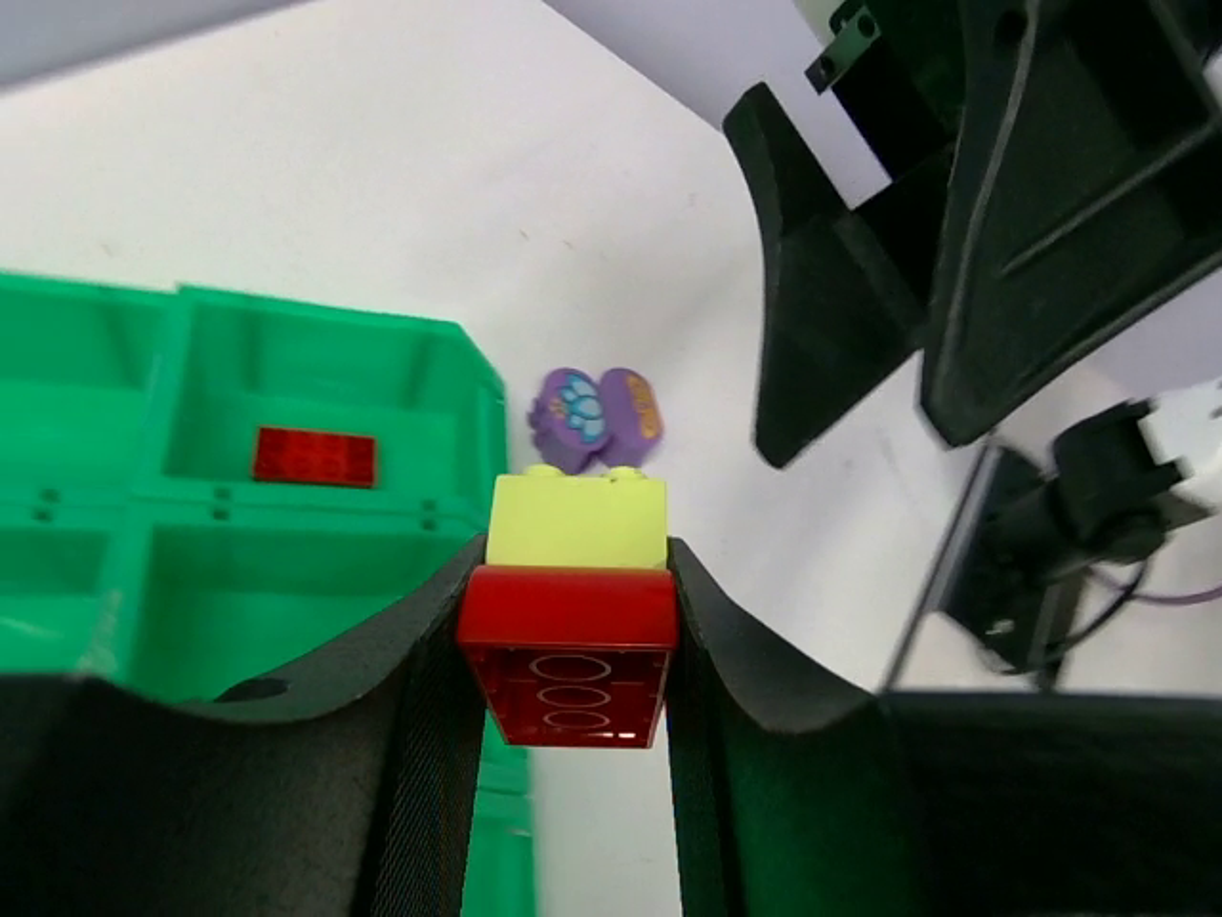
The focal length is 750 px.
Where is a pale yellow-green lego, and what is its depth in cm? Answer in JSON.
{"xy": [577, 524], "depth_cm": 13.2}
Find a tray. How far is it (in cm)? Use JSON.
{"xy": [117, 610], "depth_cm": 28.6}
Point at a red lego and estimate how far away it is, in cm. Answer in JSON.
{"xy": [568, 650], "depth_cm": 11.4}
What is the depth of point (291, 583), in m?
0.374
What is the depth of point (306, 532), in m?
0.329
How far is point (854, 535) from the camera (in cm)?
54.1
